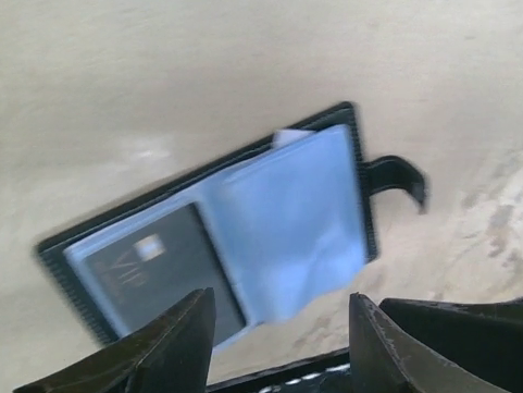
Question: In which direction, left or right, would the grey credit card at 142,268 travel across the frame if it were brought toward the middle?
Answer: right

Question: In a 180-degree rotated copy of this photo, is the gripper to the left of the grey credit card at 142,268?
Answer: yes

